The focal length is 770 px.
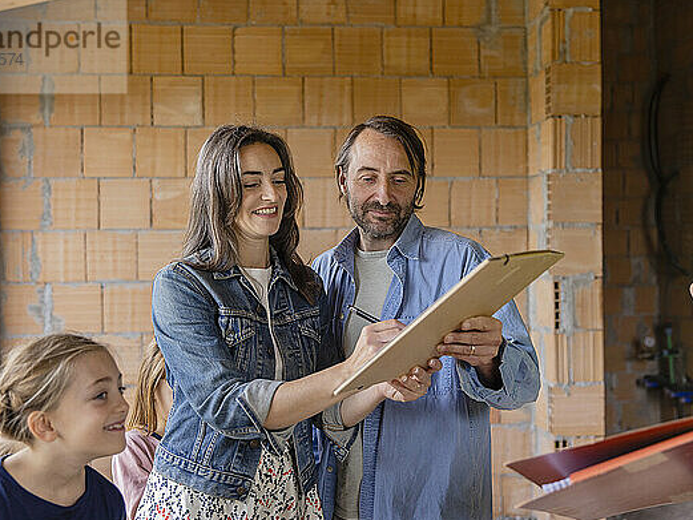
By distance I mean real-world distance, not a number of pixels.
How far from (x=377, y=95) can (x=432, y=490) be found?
208 cm

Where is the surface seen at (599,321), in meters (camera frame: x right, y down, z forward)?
(1.12, 0.27, 3.43)

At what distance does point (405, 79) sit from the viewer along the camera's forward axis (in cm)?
351

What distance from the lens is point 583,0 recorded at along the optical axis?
334 cm

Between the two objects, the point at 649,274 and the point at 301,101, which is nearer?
the point at 301,101

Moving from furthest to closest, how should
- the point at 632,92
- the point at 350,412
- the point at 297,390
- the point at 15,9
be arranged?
1. the point at 632,92
2. the point at 15,9
3. the point at 350,412
4. the point at 297,390

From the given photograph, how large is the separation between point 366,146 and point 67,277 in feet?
6.32

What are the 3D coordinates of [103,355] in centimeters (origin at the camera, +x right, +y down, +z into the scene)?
(-53, 21, 165)

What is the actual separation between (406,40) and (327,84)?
0.41 m

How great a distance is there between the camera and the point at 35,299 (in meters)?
3.37

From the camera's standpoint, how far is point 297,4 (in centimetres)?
344

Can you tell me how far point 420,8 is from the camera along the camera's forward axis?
11.5 feet

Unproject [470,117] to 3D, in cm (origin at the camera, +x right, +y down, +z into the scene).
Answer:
(57, -65, 354)

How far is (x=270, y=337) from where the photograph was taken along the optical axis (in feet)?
5.46

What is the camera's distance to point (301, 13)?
3.45 meters

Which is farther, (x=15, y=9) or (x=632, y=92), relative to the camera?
(x=632, y=92)

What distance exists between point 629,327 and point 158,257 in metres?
2.93

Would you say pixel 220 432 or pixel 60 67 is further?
pixel 60 67

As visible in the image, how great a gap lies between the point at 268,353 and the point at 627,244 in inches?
143

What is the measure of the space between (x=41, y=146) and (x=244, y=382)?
7.48 feet

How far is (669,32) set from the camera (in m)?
4.69

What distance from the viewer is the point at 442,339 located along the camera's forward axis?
1.52 metres

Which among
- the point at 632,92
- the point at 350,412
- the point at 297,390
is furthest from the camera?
the point at 632,92
